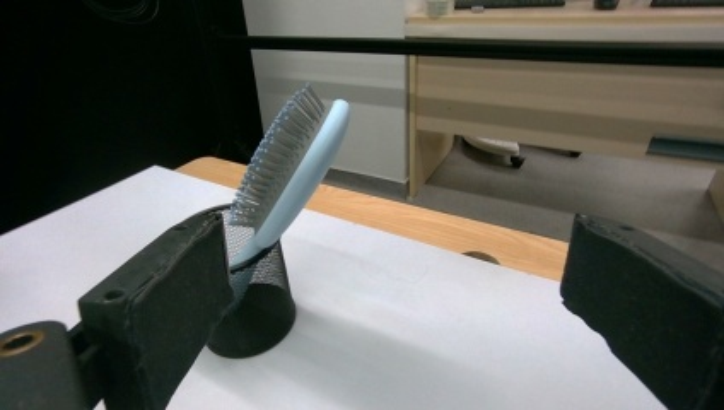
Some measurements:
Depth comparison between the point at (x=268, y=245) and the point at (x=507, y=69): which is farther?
the point at (x=507, y=69)
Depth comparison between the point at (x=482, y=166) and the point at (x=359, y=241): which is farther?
the point at (x=482, y=166)
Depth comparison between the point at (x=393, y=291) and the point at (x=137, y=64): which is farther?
the point at (x=137, y=64)
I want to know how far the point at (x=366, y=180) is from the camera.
about 1.71 m
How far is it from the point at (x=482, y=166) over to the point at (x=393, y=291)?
about 1.66 m
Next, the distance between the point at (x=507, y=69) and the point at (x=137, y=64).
about 1.31 m
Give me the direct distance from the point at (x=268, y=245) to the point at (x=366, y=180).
about 1.47 m
